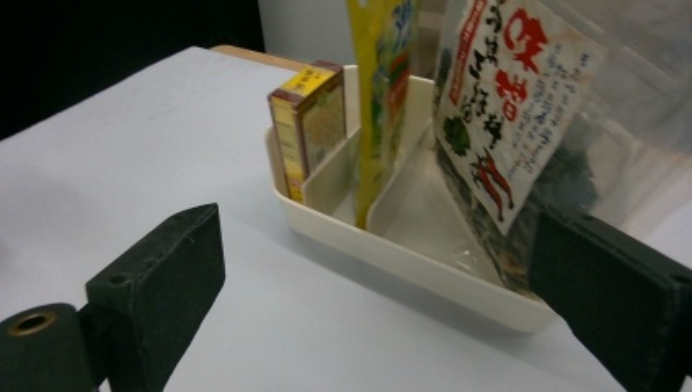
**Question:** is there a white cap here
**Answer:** nope

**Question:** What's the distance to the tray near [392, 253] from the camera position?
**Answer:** Estimated at 23.9 cm.

